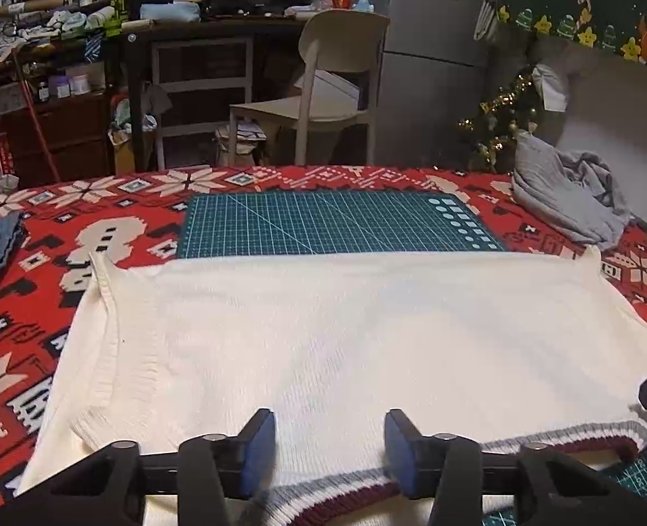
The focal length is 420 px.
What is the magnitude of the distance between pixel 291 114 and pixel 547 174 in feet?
2.68

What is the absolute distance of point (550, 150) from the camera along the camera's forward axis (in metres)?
0.47

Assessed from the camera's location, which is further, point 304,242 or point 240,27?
point 240,27

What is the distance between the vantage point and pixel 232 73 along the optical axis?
5.721ft

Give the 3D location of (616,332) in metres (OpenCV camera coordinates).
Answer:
(0.215, 0.043, 0.246)

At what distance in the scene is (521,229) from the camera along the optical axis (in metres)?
0.41

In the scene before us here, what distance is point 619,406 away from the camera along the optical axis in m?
0.19

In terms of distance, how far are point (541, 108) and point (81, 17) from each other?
6.115ft

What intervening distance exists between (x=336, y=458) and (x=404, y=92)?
1.68 metres

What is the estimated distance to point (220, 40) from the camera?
1.62 metres

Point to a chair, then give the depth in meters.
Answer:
[343, 43], 1.036 meters

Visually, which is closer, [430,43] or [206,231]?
[206,231]

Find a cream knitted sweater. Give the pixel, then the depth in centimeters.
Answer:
(333, 335), 22.7 centimeters

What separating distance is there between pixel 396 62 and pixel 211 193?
4.552 ft

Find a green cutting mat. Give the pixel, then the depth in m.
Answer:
(333, 219), 0.392 m

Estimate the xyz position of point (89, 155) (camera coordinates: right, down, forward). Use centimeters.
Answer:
(-97.0, -48.1, 150.2)

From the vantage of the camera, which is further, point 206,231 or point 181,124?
point 181,124

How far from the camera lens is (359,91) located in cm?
162.6

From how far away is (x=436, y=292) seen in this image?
26.7 centimetres

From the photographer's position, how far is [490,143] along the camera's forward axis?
1511mm
